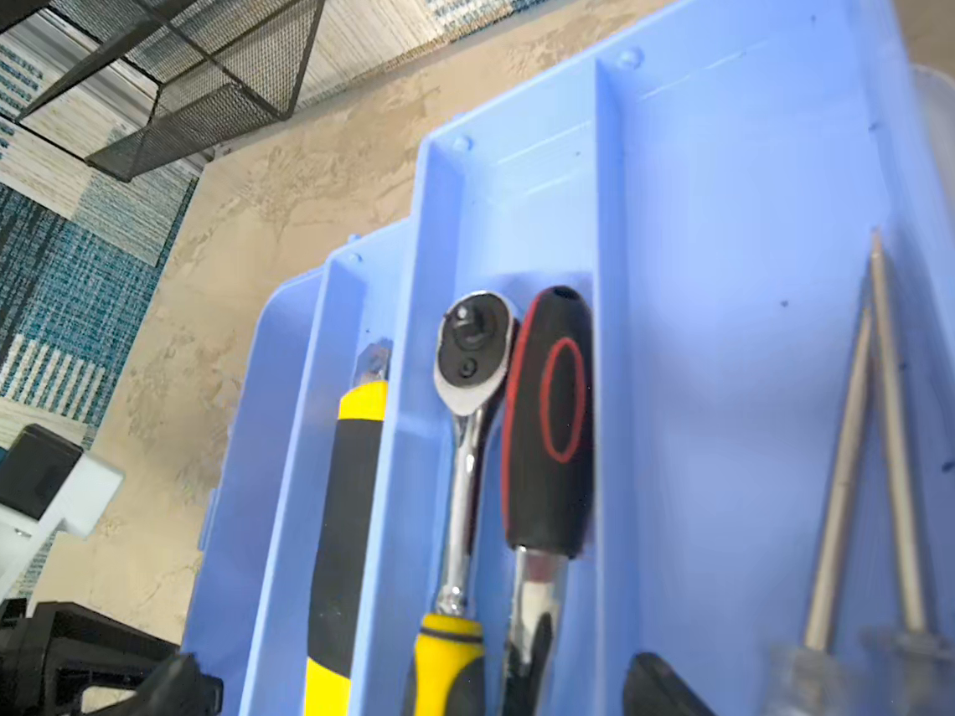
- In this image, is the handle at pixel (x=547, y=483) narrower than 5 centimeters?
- Yep
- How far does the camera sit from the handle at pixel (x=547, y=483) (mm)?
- It's 158 millimeters away.
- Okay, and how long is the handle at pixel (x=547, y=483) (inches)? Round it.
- Around 3 inches, longest side.
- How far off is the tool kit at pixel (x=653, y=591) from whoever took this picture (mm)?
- The depth is 155 millimeters.
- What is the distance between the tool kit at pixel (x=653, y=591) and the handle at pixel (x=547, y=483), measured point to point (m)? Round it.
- Roughly 0.04 meters.
